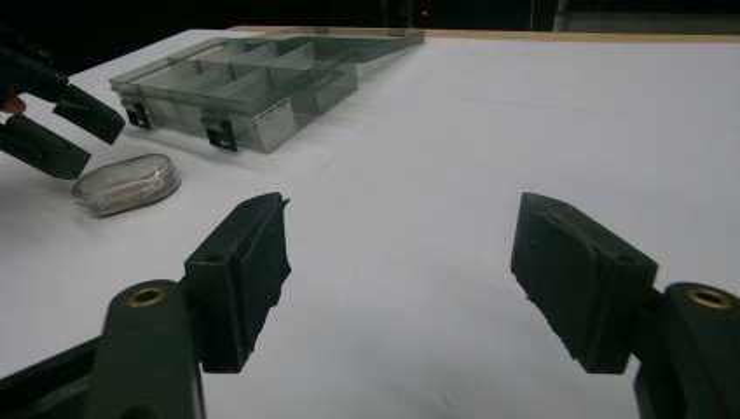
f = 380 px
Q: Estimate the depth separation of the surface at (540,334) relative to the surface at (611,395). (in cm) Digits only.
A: 2.0
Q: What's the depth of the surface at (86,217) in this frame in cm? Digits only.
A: 25.0
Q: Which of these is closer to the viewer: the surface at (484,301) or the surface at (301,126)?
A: surface at (484,301)
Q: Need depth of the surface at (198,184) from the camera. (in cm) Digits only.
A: 26.3
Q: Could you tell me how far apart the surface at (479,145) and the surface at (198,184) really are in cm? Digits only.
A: 19.4
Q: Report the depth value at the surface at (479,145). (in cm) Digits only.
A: 25.4
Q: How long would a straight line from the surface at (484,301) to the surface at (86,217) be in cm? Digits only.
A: 25.5
